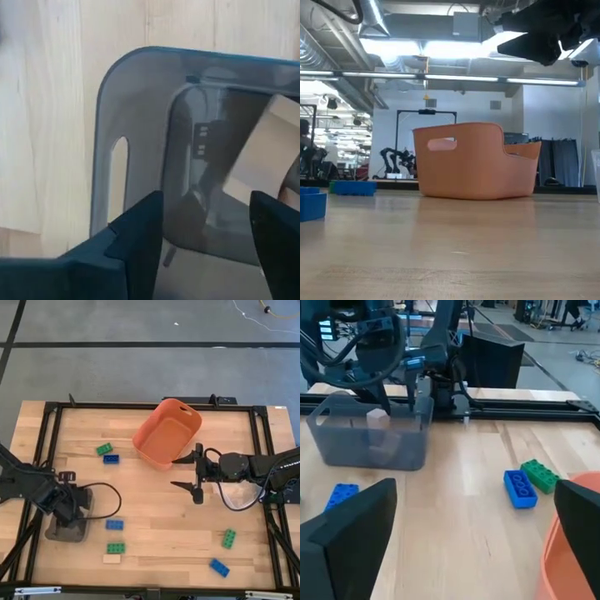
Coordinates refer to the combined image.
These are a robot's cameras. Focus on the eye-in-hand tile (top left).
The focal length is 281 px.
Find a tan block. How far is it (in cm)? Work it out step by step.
Location: (276, 155)
Edges: (248, 139), (291, 164)
Apparent size = sqrt((291 - 248)**2 + (164 - 139)**2) = 50 px
Actual size ~ 3.0 cm
Depth = focal length * actual size / apparent size = 281 * 3.0 / 50 = 16.9 cm
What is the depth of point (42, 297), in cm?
3.6
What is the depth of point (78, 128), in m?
0.214
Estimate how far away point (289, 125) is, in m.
0.167
